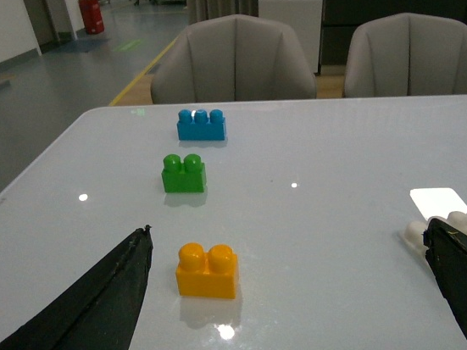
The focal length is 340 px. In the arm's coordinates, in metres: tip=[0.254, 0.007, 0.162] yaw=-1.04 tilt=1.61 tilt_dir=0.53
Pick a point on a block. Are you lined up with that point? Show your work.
Block: pixel (204, 274)
Spot straight below the gripper: below the image
Gap right in the image ≈ -0.051 m
Gap up in the image ≈ 0.175 m
Image right, in the arm's axes = (cos(yaw), sin(yaw)) = (cos(-1.04), sin(-1.04)) = (0.506, -0.862)
Image up, in the arm's axes = (-sin(yaw), cos(yaw)) = (0.862, 0.506)
Move = gap right × image right + gap up × image up = -0.051 × (0.506, -0.862) + 0.175 × (0.862, 0.506) = (0.125, 0.133) m
Target = tip + move = (0.254, 0.007) + (0.125, 0.133) = (0.379, 0.140) m
Distance to move = √(0.125² + 0.133²) = 0.183 m
Lined up (within 0.02 m)? 0.183 ≥ 0.02, so no
